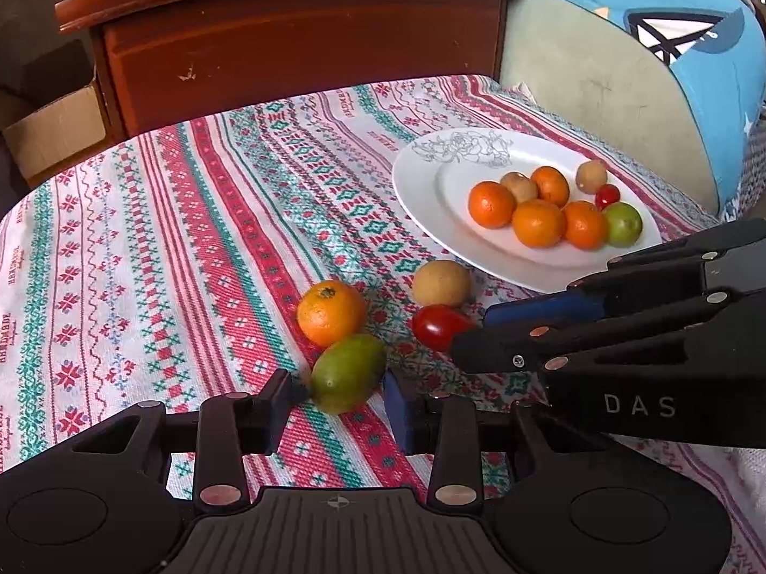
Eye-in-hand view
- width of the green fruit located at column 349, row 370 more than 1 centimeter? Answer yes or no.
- Yes
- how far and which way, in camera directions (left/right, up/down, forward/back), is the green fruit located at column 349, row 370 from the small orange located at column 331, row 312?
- 0.7 centimeters right / 2.1 centimeters down / 2.4 centimeters back
